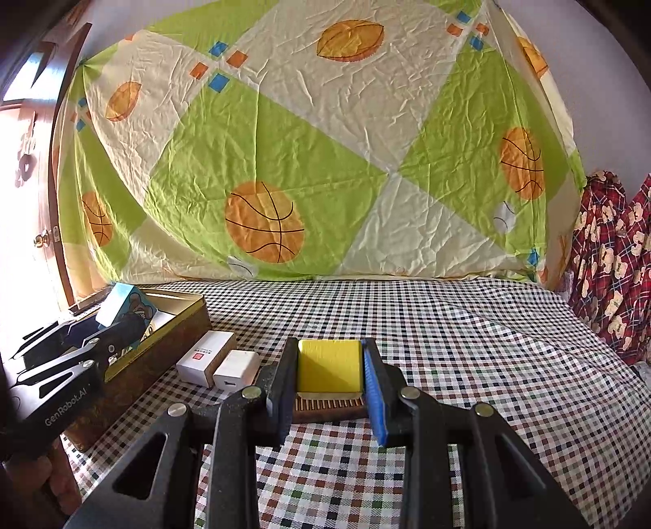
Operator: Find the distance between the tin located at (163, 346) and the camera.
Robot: 0.244 meters
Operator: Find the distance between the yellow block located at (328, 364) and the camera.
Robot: 0.103 meters
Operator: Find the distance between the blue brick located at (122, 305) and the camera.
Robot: 0.130 meters
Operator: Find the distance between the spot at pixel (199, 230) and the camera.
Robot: 0.461 meters
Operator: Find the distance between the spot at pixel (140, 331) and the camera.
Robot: 0.140 meters
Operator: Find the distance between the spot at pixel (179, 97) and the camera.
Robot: 0.352 meters
